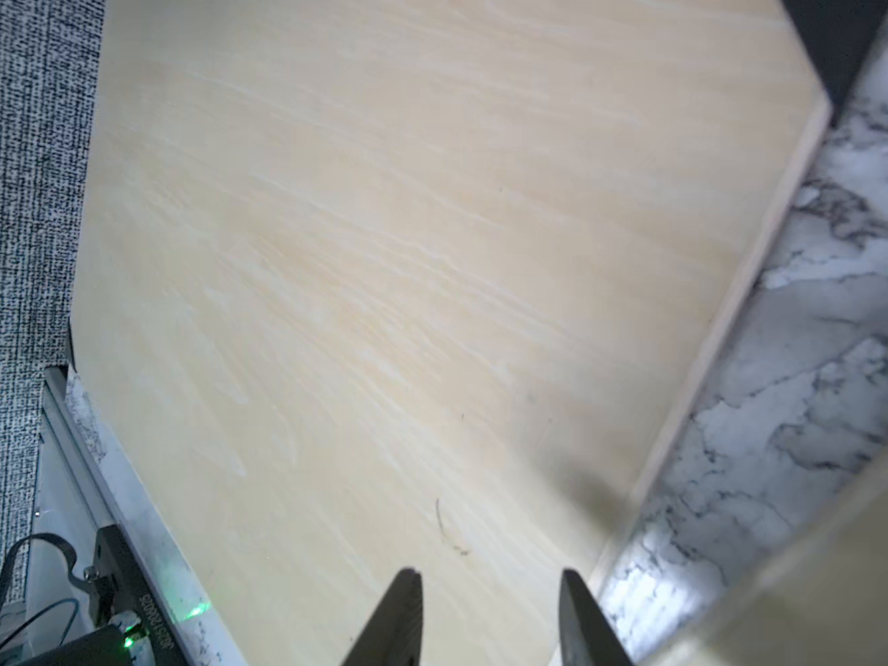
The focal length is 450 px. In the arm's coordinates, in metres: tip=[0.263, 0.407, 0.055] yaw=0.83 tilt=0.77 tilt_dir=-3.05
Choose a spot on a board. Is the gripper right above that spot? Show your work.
Board: at (445, 176)
Going straight down, the gripper lands at: (575, 538)
Offset right in the picture ≈ -0.045 m
Offset up in the picture ≈ 0.105 m
Picture right, in the arm's axes = (cos(yaw), sin(yaw)) = (cos(0.83), sin(0.83)) = (0.675, 0.738)
Picture up, in the arm's axes = (-sin(yaw), cos(yaw)) = (-0.738, 0.675)
Move = offset right * picture right + offset up * picture up = -0.045 * (0.675, 0.738) + 0.105 * (-0.738, 0.675) = (-0.108, 0.038) m
Target = tip + move = (0.263, 0.407) + (-0.108, 0.038) = (0.155, 0.445) m
Length of the move = sqrt((-0.108)^2 + 0.038^2) = 0.114 m
Lined up (within 0.02 m)? 0.114 >= 0.02, so no
